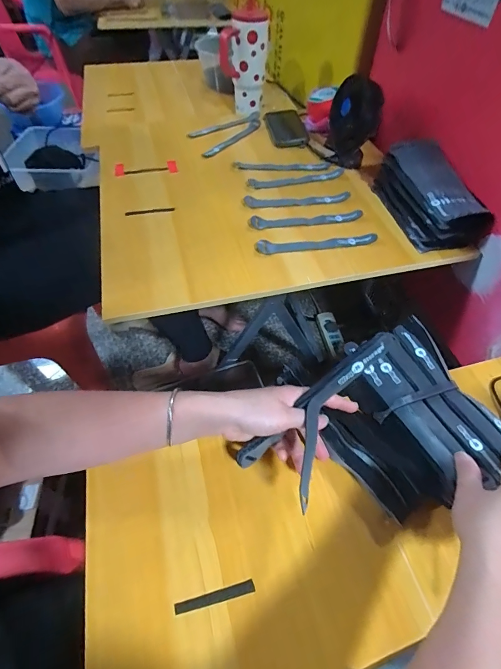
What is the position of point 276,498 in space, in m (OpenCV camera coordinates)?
(0.027, 0.175, 0.373)

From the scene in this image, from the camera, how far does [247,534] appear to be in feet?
1.165

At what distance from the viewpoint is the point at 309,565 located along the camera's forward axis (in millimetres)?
334

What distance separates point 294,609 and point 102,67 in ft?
6.421

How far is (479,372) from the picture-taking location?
0.487 meters

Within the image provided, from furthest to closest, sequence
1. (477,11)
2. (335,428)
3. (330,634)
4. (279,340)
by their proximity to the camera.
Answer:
(279,340) > (477,11) > (335,428) > (330,634)

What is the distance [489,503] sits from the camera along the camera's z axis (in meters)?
0.280

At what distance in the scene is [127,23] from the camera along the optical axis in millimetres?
2092

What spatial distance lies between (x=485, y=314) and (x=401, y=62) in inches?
28.34

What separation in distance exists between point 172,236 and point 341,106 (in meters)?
0.484

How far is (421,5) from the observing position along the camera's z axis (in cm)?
79.7

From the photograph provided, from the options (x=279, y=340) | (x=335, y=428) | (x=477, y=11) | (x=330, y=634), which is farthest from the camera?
(x=279, y=340)

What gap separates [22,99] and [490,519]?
1108 mm

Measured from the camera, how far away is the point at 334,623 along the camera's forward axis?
0.308 meters

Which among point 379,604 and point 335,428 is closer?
point 379,604

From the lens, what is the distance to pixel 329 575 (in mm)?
329

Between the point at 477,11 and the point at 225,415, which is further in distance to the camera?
the point at 477,11

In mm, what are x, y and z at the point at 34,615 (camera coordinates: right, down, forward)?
(-227, 296, 368)

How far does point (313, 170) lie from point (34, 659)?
0.867 m

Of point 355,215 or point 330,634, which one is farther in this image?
point 355,215

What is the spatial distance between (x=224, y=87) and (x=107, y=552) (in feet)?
5.110

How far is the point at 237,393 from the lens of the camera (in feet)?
1.138

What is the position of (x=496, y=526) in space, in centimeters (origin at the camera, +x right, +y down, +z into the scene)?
(18.4, 14.3, 26.2)
